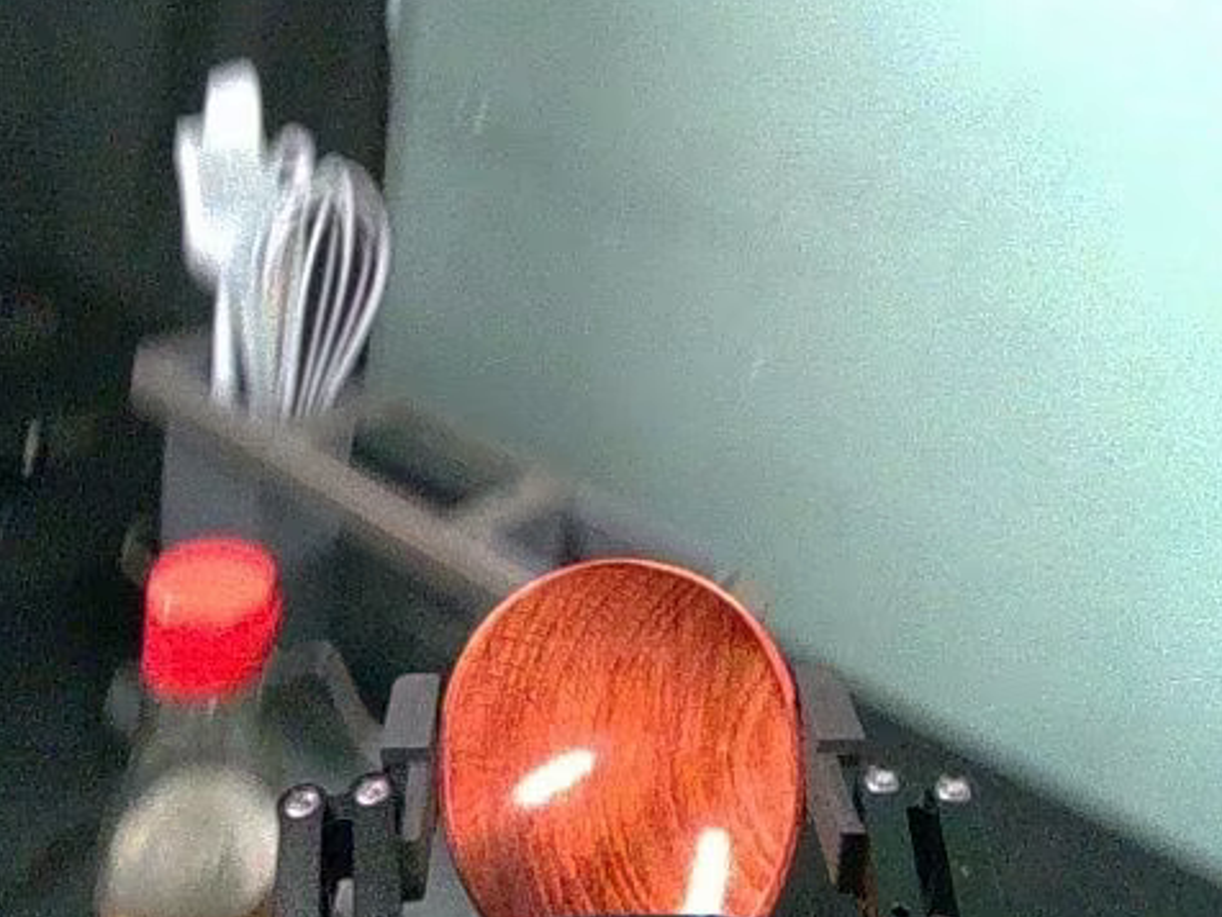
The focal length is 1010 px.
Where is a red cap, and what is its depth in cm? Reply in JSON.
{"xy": [209, 592], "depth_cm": 23.1}
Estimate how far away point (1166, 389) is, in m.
0.687
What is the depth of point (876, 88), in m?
0.752
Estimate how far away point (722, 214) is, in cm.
84.1
